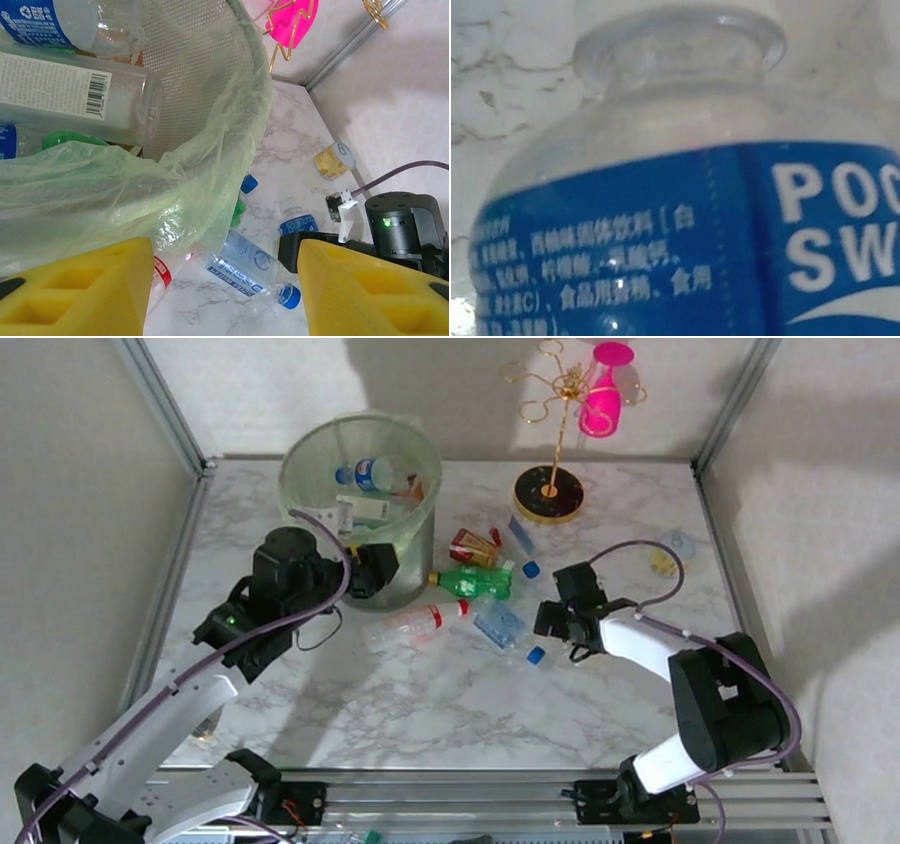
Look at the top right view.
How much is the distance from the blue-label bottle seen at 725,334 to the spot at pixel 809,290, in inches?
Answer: 0.5 inches.
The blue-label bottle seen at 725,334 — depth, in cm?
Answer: 5.8 centimetres.
